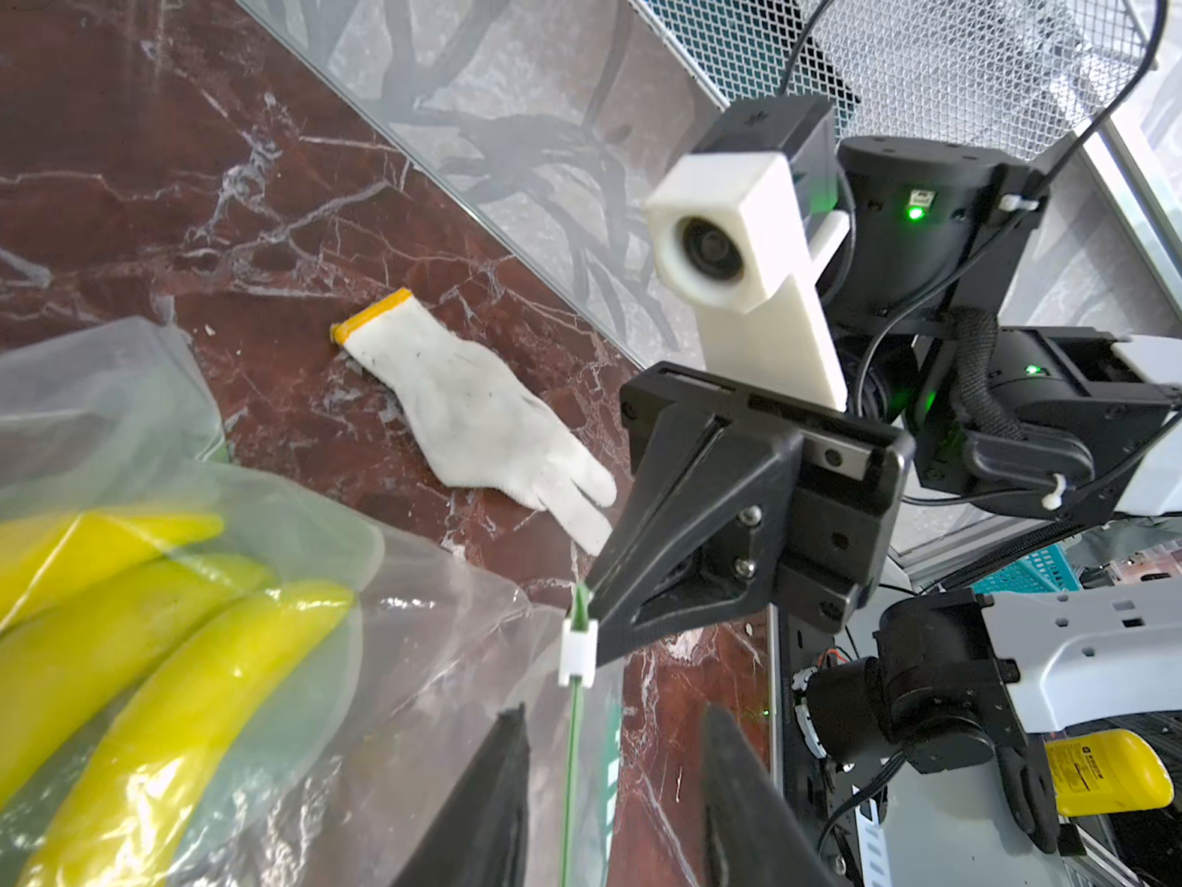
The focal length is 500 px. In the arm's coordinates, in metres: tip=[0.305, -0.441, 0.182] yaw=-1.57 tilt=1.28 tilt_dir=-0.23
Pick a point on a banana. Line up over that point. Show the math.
Banana: pixel (116, 828)
Spot straight below the gripper: (349, 833)
Offset right in the picture ≈ -0.070 m
Offset up in the picture ≈ -0.006 m
Picture right, in the arm's axes = (cos(yaw), sin(yaw)) = (cos(-1.57), sin(-1.57)) = (0.001, -1.000)
Picture up, in the arm's axes = (-sin(yaw), cos(yaw)) = (1.000, 0.001)
Move = offset right * picture right + offset up * picture up = -0.070 * (0.001, -1.000) + (-0.006) * (1.000, 0.001) = (-0.006, 0.070) m
Target = tip + move = (0.305, -0.441) + (-0.006, 0.070) = (0.299, -0.371) m
Length of the move = sqrt((-0.006)^2 + 0.070^2) = 0.070 m
Lined up before the move (within 0.02 m)? 0.070 >= 0.02, so no
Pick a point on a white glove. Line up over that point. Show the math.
White glove: pixel (491, 435)
Spot straight below the gripper: (349, 833)
Offset right in the picture ≈ 0.017 m
Offset up in the picture ≈ 0.195 m
Picture right, in the arm's axes = (cos(yaw), sin(yaw)) = (cos(-1.57), sin(-1.57)) = (0.001, -1.000)
Picture up, in the arm's axes = (-sin(yaw), cos(yaw)) = (1.000, 0.001)
Move = offset right * picture right + offset up * picture up = 0.017 * (0.001, -1.000) + 0.195 * (1.000, 0.001) = (0.195, -0.017) m
Target = tip + move = (0.305, -0.441) + (0.195, -0.017) = (0.500, -0.458) m
Length of the move = sqrt(0.195^2 + (-0.017)^2) = 0.196 m
Lined up before the move (within 0.02 m)? 0.196 >= 0.02, so no
